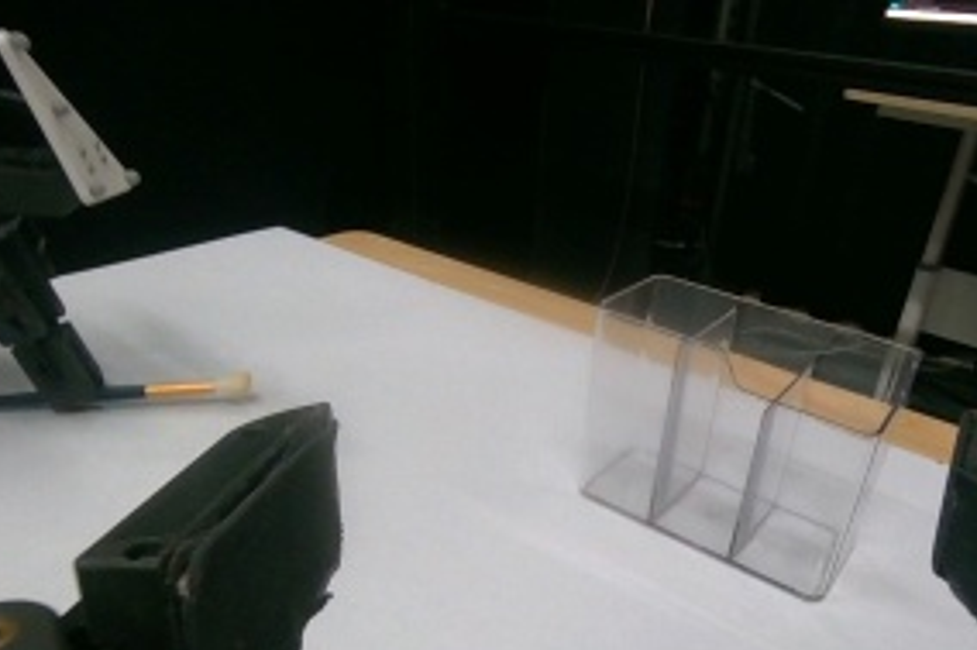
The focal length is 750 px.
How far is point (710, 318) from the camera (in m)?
0.355
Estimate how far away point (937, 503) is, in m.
0.393
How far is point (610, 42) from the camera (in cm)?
119.0
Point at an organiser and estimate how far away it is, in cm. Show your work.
Position in the image: (748, 393)
Opposite edges: (593, 376), (871, 477)
Size in the image = √((871 - 593)² + (477 - 376)²) = 296 px
Actual size ≈ 12.6 cm
Depth = focal length × actual size / size in the image = 750 × 12.6 / 296 = 31.9 cm
